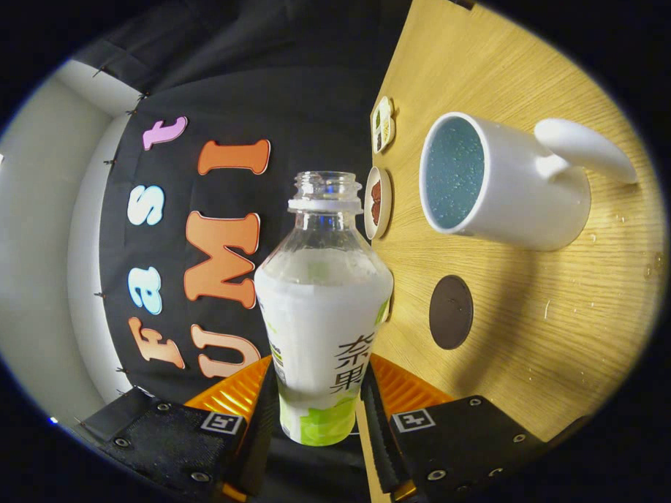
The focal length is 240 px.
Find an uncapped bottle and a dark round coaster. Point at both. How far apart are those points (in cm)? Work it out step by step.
Uncapped bottle: pixel (322, 304), depth ≈ 8.3 cm
Dark round coaster: pixel (451, 311), depth ≈ 24.6 cm
Gap in the image plane ≈ 16.4 cm
Depth gap = 24.6 − 8.3 = 16.3 cm
Total distance = √(gap in the image plane² + depth gap²) = √(16.4² + 16.3²) = 23.1 cm
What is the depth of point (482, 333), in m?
0.179
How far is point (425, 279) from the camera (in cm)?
34.4
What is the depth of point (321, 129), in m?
0.754
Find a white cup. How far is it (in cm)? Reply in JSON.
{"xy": [503, 183], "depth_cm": 7.3}
